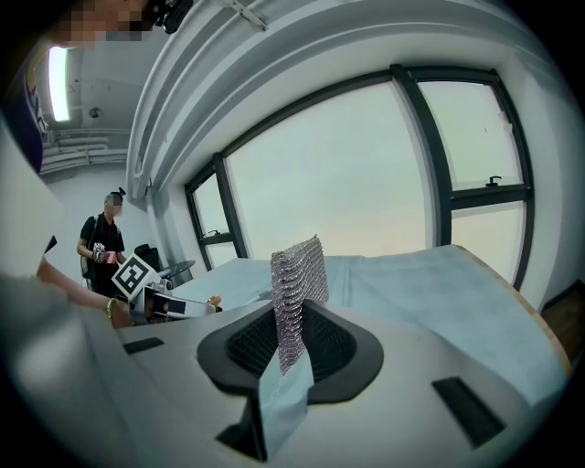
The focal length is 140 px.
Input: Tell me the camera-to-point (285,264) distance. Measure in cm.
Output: 9.0 cm
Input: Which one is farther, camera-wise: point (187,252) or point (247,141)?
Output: point (187,252)
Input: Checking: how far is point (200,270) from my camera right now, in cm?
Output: 184.8 cm
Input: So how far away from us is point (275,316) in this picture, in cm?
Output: 8.6 cm
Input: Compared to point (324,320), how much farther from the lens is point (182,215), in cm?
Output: 163.7 cm
